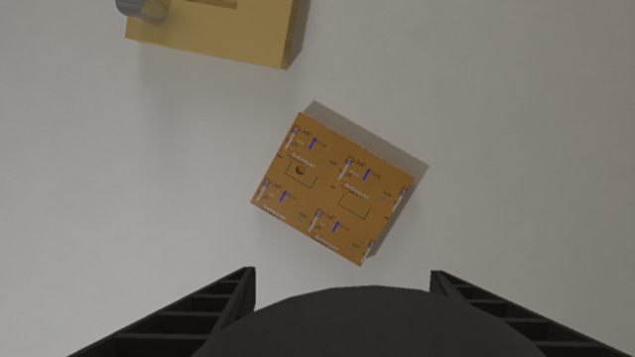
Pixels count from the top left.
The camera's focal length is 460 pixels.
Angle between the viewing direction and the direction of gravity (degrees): 10
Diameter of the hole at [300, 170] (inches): 0.4
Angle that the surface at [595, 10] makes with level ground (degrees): 0
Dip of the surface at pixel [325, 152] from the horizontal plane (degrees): 0
